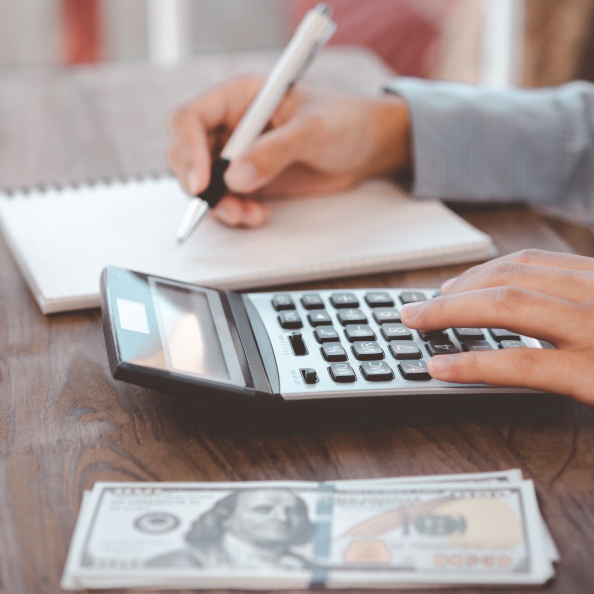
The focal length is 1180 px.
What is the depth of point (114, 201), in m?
0.59
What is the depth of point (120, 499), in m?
0.39
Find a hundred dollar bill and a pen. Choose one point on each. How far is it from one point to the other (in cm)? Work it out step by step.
Hundred dollar bill: pixel (304, 534), depth ≈ 37.7 cm
Pen: pixel (262, 108), depth ≈ 58.2 cm
Gap across the image ≈ 17.0 cm
Depth gap = 58.2 - 37.7 = 20.5 cm
Straight-line distance = sqrt(gap across the image^2 + depth gap^2) = sqrt(17.0^2 + 20.5^2) = 26.6 cm
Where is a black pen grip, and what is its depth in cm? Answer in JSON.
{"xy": [215, 183], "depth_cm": 56.9}
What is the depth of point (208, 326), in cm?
45.3
